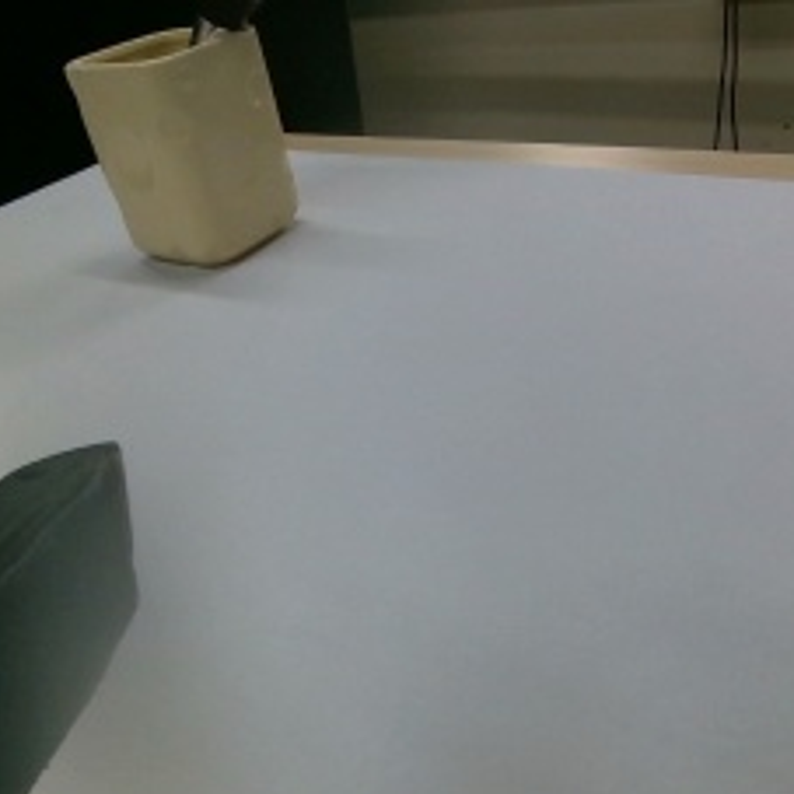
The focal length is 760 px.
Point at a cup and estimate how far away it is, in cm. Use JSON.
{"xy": [176, 103], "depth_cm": 36.6}
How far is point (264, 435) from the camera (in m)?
0.282
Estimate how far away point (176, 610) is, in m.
0.218
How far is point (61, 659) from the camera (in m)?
0.075
